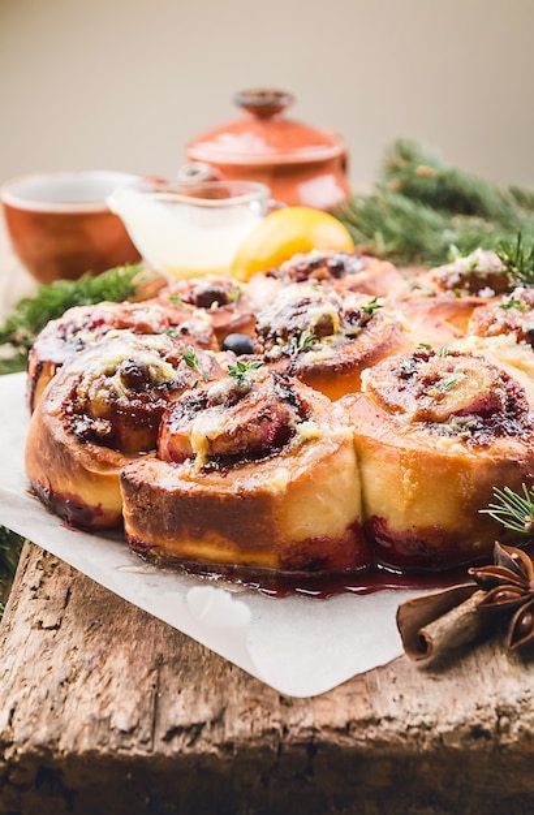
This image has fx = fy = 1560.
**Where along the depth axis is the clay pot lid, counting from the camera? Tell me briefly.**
Approximately 1.00 meters.

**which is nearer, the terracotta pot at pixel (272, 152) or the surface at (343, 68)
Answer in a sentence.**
The terracotta pot at pixel (272, 152) is nearer.

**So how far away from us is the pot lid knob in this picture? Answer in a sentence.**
That's 1.00 meters.

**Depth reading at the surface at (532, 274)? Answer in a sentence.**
That's 0.74 meters.

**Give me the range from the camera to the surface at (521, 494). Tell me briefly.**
Looks like 0.62 meters.

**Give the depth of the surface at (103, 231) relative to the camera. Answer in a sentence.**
The depth is 0.94 meters.

